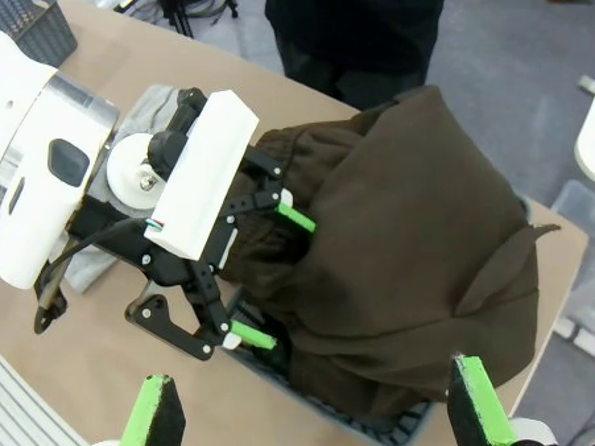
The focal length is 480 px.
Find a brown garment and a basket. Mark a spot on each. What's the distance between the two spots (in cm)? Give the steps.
Brown garment: at (413, 276), depth: about 36.6 cm
Basket: at (24, 12), depth: about 77.2 cm
Gap across the image: about 89.7 cm
Depth gap = 77.2 - 36.6 = 40.6 cm
Straight-line distance = sqrt(gap across the image^2 + depth gap^2) = sqrt(89.7^2 + 40.6^2) = 98.5 cm
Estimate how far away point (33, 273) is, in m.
0.204
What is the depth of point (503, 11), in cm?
189.9
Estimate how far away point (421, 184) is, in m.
0.371
